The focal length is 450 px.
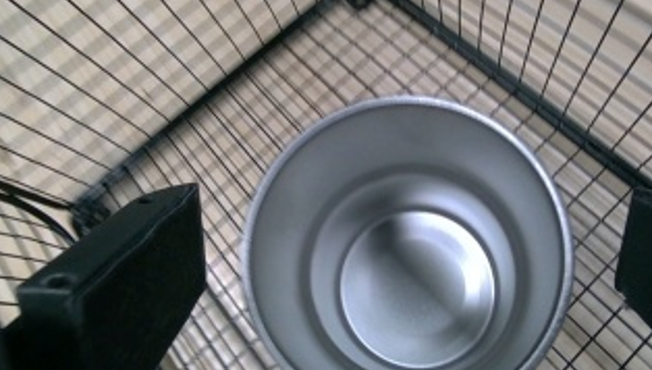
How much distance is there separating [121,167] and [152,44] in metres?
0.070

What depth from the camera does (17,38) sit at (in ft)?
0.553

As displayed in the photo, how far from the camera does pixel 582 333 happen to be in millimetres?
167

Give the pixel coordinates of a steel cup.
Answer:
(408, 256)

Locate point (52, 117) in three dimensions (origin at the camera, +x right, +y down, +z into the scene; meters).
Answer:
(-0.116, -0.029, 0.201)

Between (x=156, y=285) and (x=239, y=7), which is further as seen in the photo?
(x=239, y=7)

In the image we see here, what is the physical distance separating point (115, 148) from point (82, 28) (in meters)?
0.070

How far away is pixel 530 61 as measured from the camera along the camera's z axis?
0.188 m

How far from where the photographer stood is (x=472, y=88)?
21.0 cm

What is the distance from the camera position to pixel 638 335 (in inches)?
6.35

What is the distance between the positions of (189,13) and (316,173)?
12.0 centimetres

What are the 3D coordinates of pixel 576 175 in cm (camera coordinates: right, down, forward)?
(10.8, -0.4, 18.6)

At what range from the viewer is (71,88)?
197 millimetres

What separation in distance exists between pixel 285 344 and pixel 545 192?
72 millimetres

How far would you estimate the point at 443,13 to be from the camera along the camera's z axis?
8.51 inches

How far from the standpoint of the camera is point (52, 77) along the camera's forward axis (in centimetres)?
18.8

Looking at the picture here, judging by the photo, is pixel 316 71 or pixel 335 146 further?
pixel 316 71

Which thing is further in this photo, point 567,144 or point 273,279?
point 567,144
